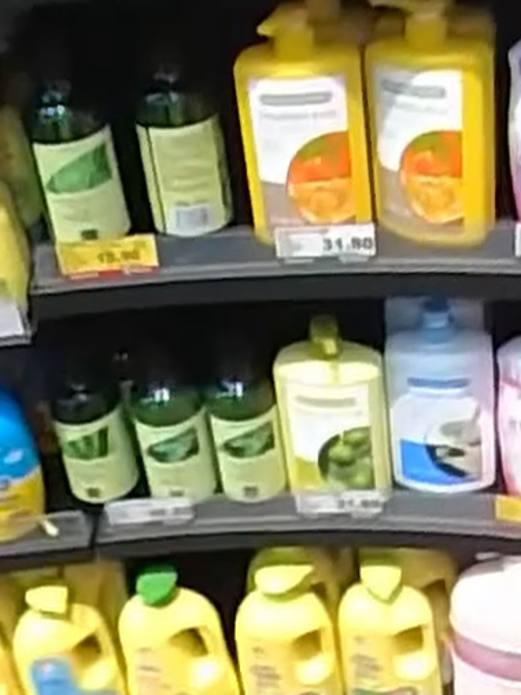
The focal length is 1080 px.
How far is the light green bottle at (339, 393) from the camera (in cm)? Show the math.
Edges: (323, 314), (338, 492)
Actual size ~ 18.8 cm
Apparent size = sqrt((338 - 323)**2 + (492 - 314)**2) = 179 px
Depth = focal length * actual size / apparent size = 1080 * 18.8 / 179 = 113.4 cm
